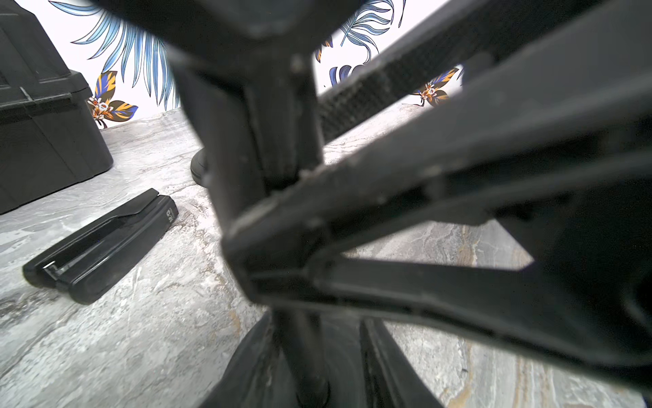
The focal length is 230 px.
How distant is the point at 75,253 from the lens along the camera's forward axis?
18.3cm

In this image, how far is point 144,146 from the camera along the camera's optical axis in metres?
0.374

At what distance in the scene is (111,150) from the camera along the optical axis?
360mm

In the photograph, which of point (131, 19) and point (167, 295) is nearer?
point (131, 19)

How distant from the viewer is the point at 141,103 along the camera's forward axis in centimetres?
49.3

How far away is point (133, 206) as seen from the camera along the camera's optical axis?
0.711 feet

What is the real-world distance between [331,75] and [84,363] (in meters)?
0.731

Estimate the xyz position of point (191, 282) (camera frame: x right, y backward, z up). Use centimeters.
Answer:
(-10.7, -18.8, -6.9)

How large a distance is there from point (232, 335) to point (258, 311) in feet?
0.071

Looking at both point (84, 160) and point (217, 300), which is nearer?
point (217, 300)

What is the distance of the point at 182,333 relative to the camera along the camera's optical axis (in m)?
0.159

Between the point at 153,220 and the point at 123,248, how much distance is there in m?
0.033

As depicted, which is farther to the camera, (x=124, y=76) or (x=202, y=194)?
(x=124, y=76)

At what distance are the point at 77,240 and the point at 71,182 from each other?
6.19 inches

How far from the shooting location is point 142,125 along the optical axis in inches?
17.43

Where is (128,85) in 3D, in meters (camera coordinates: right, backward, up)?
(-0.394, -0.466, 0.204)

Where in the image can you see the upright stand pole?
(299, 335)

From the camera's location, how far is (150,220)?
0.211 metres
